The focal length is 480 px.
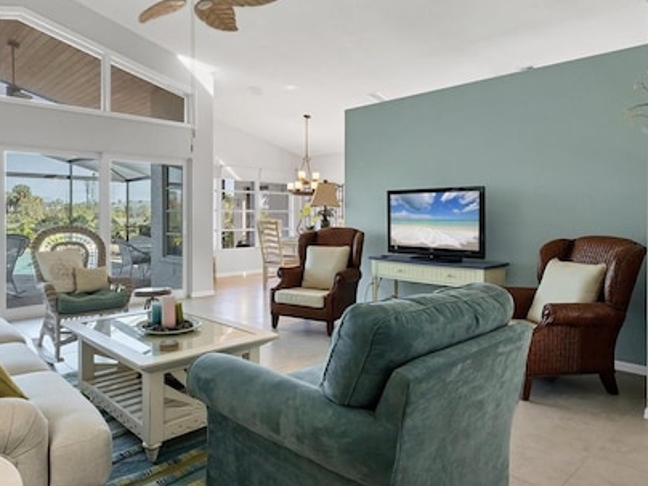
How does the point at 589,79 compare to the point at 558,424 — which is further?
the point at 589,79

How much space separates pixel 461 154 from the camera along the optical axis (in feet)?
16.3

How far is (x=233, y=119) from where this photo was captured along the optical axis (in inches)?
350

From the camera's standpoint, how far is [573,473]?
7.81 feet

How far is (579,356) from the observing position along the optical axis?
127 inches

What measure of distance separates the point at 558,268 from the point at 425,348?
2.64 metres

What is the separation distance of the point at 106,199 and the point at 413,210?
149 inches

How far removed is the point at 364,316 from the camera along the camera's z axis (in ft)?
4.53

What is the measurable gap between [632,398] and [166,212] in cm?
558

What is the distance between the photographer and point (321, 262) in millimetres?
5115

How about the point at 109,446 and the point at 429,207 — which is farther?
the point at 429,207

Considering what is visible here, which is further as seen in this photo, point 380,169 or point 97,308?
point 380,169

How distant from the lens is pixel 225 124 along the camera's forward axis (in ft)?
29.7

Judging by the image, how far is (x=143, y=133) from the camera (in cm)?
616

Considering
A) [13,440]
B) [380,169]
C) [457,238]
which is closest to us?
[13,440]

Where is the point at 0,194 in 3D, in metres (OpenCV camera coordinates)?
(-3.61, -0.54, 5.10)

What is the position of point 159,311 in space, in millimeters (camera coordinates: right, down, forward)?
(-1024, 427, 2929)

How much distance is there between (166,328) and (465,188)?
3.06 metres

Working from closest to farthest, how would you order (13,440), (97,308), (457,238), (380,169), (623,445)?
1. (13,440)
2. (623,445)
3. (97,308)
4. (457,238)
5. (380,169)

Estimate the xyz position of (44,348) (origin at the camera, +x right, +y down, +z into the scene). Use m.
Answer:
(-2.49, 0.94, 4.12)

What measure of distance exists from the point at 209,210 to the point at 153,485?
5.11 m

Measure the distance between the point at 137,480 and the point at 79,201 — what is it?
15.0 feet

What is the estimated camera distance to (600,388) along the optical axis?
3545mm
